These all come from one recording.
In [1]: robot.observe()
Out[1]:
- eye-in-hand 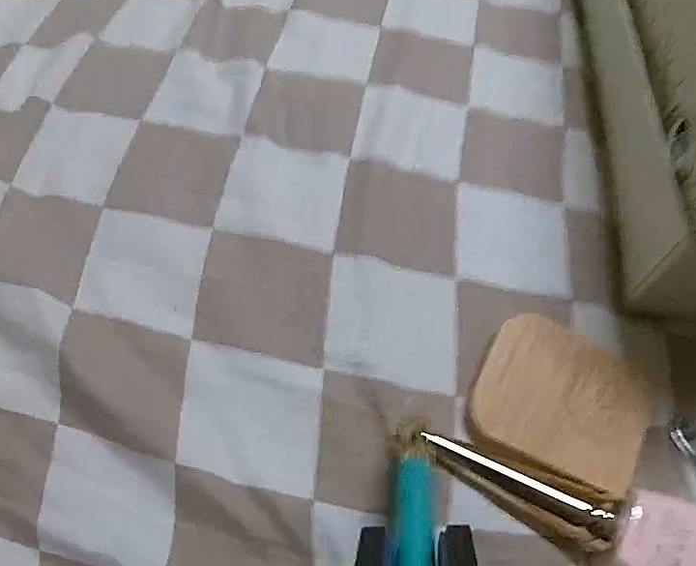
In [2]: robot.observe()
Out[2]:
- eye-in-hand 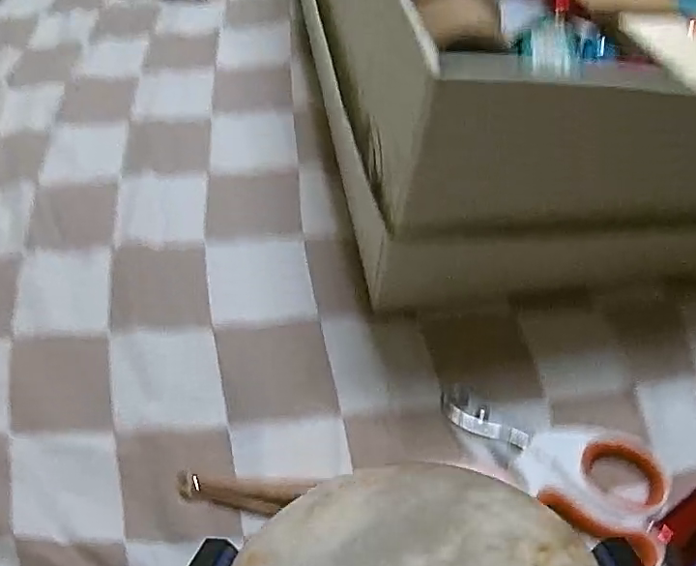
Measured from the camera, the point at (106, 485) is 17.4 cm away.
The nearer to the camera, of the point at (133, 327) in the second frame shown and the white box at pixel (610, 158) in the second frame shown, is the white box at pixel (610, 158) in the second frame shown.
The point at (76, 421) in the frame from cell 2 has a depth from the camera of 18.5 cm.
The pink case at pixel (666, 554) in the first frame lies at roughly 13.5 cm from the camera.
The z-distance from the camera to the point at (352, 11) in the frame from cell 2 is 20.2 cm.
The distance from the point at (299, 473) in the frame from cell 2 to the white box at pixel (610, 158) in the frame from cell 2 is 14.0 cm.
